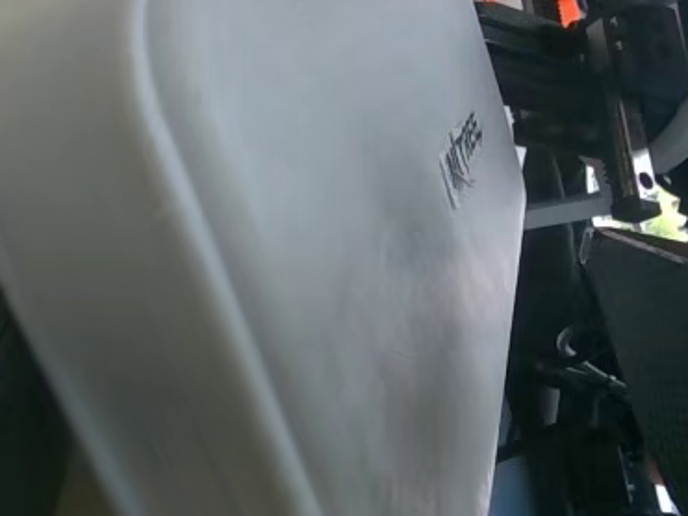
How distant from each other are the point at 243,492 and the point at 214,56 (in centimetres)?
3.8

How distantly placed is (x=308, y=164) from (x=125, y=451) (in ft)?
0.107

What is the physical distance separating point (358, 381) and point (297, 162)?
0.022 m

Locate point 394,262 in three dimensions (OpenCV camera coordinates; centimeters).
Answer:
(0.6, 0.0, 9.0)

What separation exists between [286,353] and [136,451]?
0.017m

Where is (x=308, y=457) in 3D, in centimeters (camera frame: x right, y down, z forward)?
(-0.3, 1.7, 6.3)

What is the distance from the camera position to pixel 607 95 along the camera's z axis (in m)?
0.247

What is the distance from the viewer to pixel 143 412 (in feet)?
0.206

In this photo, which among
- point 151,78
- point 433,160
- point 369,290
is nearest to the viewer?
point 151,78

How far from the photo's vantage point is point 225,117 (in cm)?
6.2

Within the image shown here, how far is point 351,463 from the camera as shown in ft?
0.223

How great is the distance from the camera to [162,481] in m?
0.065

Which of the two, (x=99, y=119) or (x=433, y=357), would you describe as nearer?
(x=99, y=119)

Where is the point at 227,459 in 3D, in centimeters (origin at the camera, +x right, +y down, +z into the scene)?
(-1.0, 1.7, 6.2)

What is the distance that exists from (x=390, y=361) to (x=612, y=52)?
19.9cm

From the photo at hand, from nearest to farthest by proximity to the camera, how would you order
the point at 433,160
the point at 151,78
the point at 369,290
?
the point at 151,78 < the point at 369,290 < the point at 433,160

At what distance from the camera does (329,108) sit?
3.30 inches

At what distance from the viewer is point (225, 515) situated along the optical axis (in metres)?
0.064

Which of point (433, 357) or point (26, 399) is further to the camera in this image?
point (433, 357)

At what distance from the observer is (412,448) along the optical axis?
82mm

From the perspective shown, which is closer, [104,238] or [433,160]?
[104,238]

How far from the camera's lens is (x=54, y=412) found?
0.075m
